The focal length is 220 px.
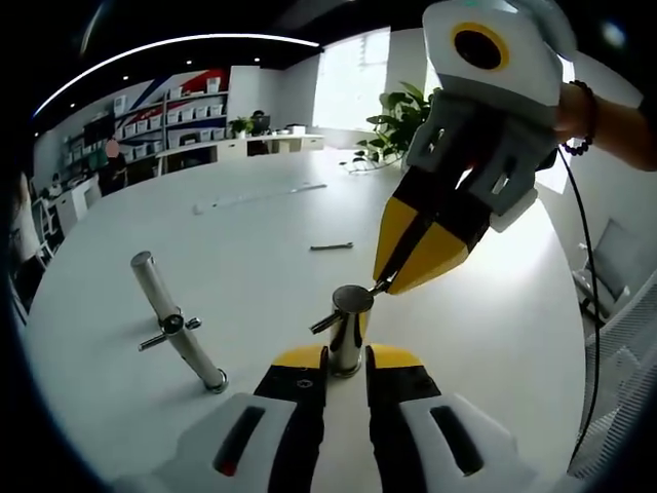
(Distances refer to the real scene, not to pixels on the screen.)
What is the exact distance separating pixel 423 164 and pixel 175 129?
204.91 inches

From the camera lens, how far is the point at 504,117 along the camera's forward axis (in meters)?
0.078

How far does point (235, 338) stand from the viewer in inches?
5.50

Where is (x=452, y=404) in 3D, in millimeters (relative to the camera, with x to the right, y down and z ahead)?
(35, 49, 50)

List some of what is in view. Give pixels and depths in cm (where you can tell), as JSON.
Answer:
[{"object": "thin cotter pin", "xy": [325, 321]}, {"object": "white counter", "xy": [258, 227], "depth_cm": 29.0}, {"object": "loose cotter", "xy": [331, 248], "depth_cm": 25.9}]

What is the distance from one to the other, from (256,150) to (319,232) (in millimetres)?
3851

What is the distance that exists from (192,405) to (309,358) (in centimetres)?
9.3

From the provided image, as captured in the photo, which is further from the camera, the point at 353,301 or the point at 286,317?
the point at 286,317

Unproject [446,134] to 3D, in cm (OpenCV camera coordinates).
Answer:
(5.9, -6.6, 10.0)

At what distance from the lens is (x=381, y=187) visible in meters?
0.524

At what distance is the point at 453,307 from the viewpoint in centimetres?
18.7

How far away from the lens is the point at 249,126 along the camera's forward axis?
8.511ft

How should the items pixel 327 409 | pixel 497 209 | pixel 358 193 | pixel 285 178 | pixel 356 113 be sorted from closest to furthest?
pixel 497 209, pixel 327 409, pixel 358 193, pixel 285 178, pixel 356 113

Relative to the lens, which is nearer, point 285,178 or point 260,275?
point 260,275

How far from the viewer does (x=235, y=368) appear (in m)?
0.119

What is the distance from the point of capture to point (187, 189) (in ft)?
1.449

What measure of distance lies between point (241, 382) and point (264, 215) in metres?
0.264

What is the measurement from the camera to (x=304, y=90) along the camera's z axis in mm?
3707
